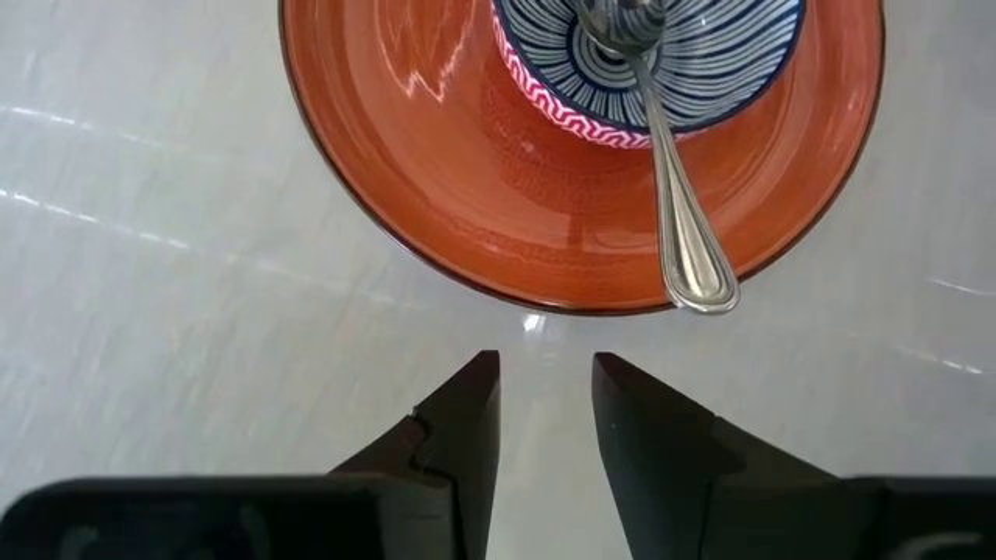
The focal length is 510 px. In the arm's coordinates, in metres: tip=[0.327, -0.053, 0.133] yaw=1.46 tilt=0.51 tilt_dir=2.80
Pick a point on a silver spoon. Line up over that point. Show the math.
Silver spoon: pixel (701, 269)
Where the gripper would land: (490, 365)
Offset right in the image ≈ 0.047 m
Offset up in the image ≈ 0.026 m
Image right, in the arm's axes = (cos(yaw), sin(yaw)) = (cos(1.46), sin(1.46)) = (0.111, 0.994)
Image up, in the arm's axes = (-sin(yaw), cos(yaw)) = (-0.994, 0.111)
Move = offset right × image right + offset up × image up = 0.047 × (0.111, 0.994) + 0.026 × (-0.994, 0.111) = (-0.021, 0.050) m
Target = tip + move = (0.327, -0.053) + (-0.021, 0.050) = (0.306, -0.003) m
Length of the move = √((-0.021)² + 0.050²) = 0.054 m
Lined up before moving (within 0.02 m)? 0.054 ≥ 0.02, so no
